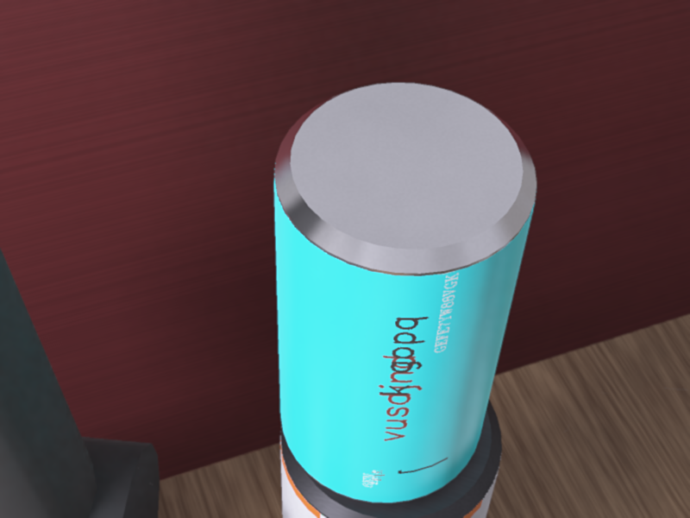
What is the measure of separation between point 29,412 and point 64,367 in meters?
0.402

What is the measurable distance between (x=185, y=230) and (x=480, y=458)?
35.8 centimetres

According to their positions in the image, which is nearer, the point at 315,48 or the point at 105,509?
the point at 105,509

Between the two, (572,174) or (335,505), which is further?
(572,174)

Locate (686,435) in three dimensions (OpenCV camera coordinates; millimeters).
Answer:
(204, 106, 668)

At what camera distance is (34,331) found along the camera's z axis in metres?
0.351

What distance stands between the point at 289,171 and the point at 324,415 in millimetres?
80

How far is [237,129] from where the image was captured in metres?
0.635

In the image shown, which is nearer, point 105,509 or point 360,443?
point 360,443

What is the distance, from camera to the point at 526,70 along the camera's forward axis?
687 millimetres

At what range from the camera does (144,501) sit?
1.538 ft

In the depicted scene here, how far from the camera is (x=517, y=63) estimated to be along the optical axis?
0.679 m

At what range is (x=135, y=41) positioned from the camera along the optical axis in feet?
1.849

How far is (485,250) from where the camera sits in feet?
0.866

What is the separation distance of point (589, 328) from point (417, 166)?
718 millimetres

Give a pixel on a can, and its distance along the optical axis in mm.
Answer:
(394, 283), 263 mm

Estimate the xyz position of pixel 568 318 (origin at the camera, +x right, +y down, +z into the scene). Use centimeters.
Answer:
(18.8, 5.0, 93.7)

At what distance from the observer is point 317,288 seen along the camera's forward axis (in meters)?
0.278
